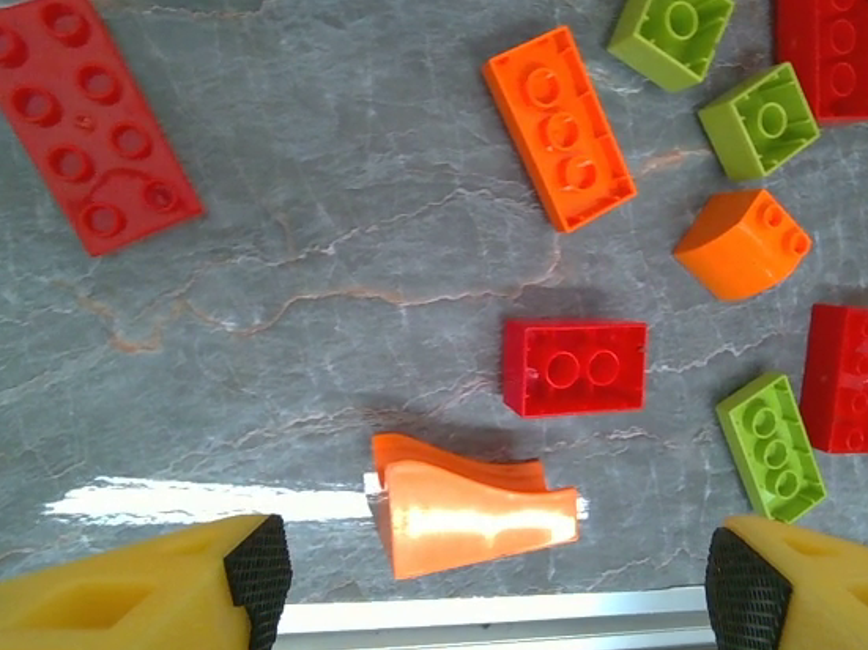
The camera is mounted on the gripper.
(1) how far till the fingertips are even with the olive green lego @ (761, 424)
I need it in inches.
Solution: ~5.9 inches
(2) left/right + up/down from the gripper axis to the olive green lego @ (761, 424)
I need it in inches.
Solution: 4.5 inches to the right, then 3.3 inches down
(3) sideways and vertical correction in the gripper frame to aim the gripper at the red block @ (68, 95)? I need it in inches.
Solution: 4.5 inches to the left, then 2.1 inches up
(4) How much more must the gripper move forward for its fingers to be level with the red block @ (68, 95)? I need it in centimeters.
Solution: ~10.0 centimeters
